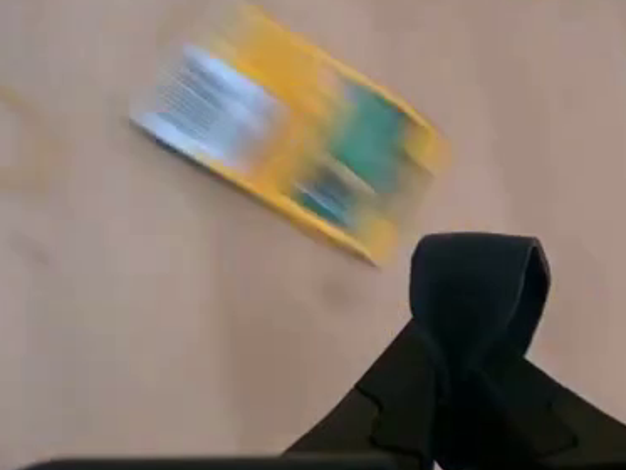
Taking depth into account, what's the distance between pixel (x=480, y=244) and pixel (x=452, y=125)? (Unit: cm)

17.9 cm

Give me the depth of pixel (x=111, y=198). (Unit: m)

0.240 m

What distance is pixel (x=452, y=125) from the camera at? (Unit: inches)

10.2 in

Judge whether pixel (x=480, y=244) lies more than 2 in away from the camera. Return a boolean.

true

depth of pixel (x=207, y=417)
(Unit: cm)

23.0 cm

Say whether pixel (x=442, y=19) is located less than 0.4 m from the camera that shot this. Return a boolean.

true

